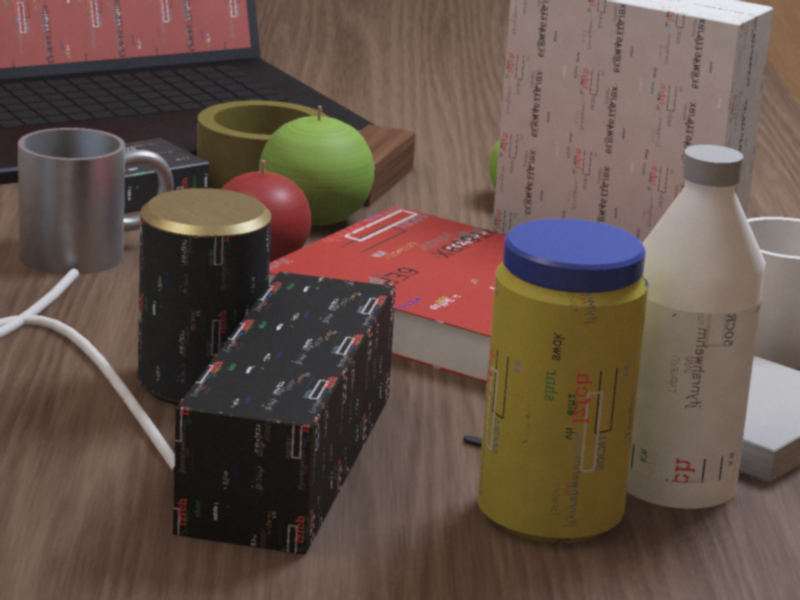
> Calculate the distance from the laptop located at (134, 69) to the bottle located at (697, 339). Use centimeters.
85
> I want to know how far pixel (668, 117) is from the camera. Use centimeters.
141
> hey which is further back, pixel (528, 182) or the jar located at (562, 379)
pixel (528, 182)
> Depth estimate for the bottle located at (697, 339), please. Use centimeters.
113
